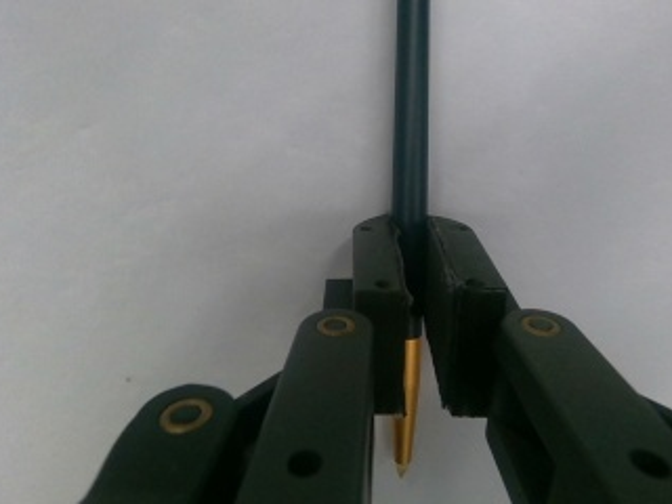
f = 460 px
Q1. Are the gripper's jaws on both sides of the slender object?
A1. Yes, there is a jaw on each side of it.

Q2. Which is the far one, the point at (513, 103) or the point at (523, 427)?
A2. the point at (513, 103)

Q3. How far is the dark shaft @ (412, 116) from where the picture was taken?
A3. 3.5 in

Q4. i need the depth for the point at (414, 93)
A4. 3.5 in

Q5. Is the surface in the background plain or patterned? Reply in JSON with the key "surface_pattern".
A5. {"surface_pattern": "plain"}

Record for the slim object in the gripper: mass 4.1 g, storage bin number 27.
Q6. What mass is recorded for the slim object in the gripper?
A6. 4.1 g

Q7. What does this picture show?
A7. A black robotic gripper holds a slim dark pen-like object with a gold pointed tip over a plain pale surface.

